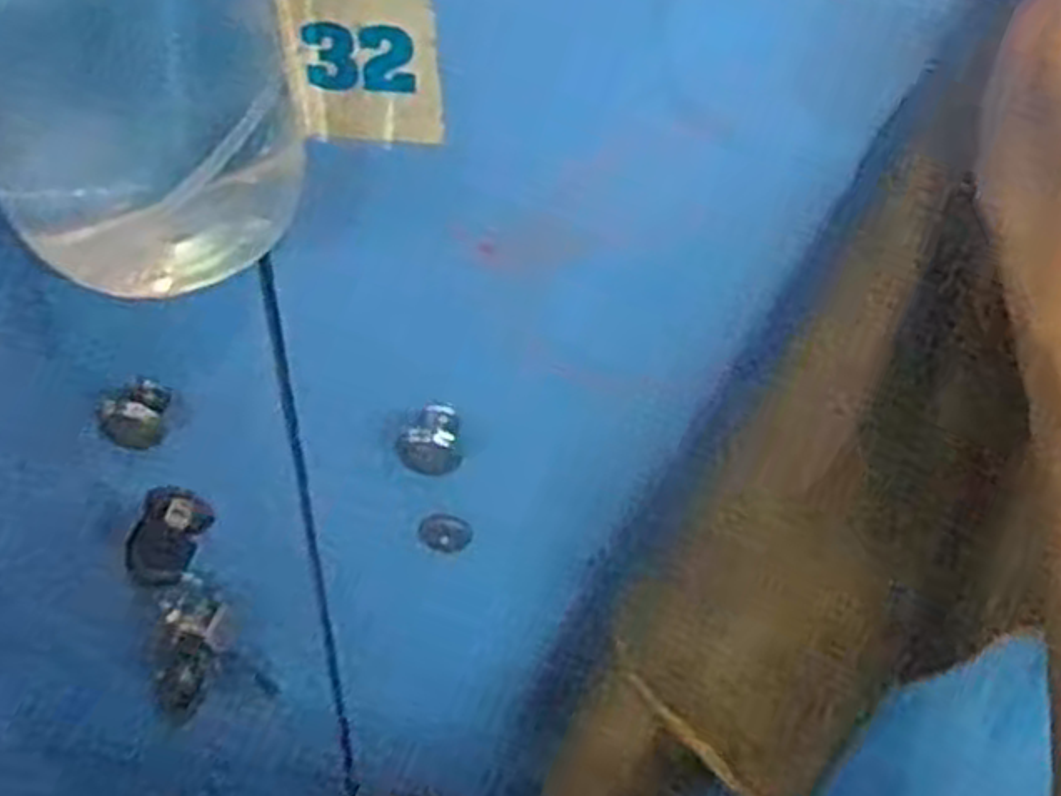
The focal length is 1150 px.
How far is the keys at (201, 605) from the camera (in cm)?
42.6
